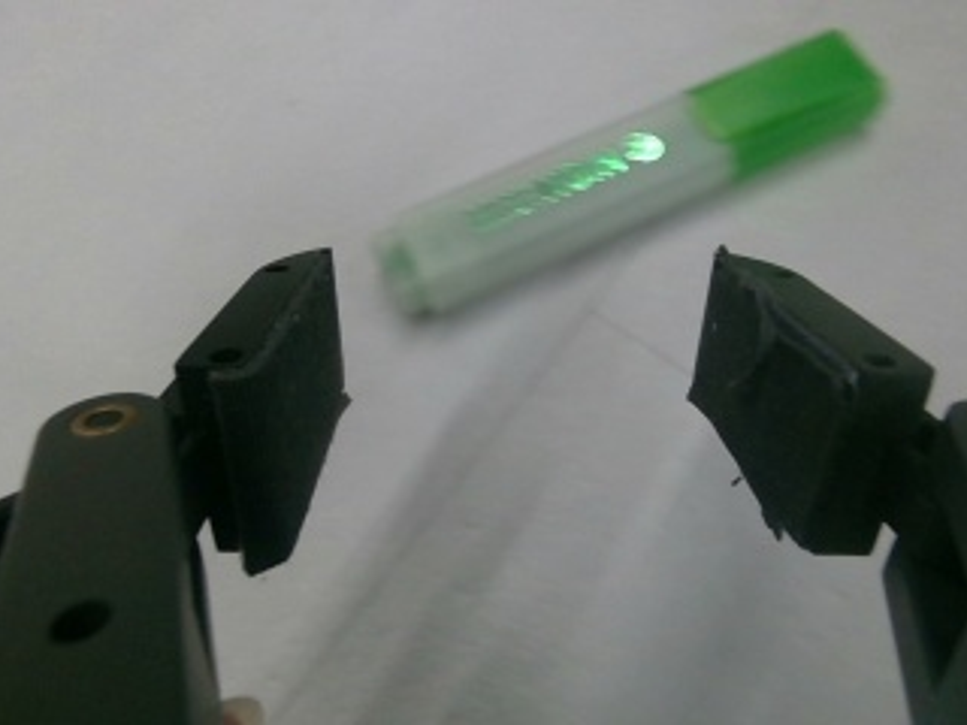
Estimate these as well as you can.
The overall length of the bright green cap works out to 3.9 centimetres.
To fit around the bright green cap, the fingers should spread 2.2 centimetres.
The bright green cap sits 14.5 centimetres from the camera.
